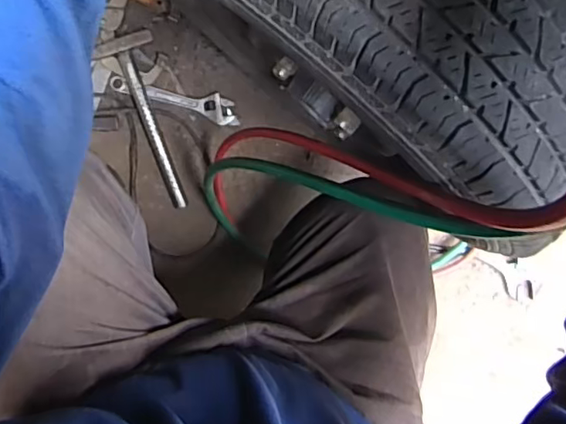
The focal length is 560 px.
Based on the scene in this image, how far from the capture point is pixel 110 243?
485 mm

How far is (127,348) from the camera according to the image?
489mm

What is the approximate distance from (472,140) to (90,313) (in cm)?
32.4

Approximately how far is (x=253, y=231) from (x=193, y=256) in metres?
0.109

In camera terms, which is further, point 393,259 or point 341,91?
point 393,259

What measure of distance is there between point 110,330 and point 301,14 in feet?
0.997

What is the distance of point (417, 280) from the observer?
642 millimetres

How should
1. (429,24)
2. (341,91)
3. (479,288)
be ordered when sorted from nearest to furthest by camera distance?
(429,24), (341,91), (479,288)

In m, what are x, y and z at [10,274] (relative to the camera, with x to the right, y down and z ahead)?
(-0.166, 0.038, 0.343)

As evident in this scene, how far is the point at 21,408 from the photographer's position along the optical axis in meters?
0.444

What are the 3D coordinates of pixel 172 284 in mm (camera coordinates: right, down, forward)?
(-184, 122, 940)

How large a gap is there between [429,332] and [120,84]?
2.000 feet

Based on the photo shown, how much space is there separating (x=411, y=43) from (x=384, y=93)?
0.113ft

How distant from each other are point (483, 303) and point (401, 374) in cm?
49.6

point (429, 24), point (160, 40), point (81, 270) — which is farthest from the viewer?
point (160, 40)

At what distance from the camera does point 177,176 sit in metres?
0.920

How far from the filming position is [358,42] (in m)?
0.340

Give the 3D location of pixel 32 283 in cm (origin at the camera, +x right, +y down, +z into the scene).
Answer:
(-15.5, 4.4, 35.0)

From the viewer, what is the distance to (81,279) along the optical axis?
451mm

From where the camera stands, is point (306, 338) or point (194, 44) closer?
point (306, 338)

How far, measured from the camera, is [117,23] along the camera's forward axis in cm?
89.0

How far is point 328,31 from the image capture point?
1.122 feet
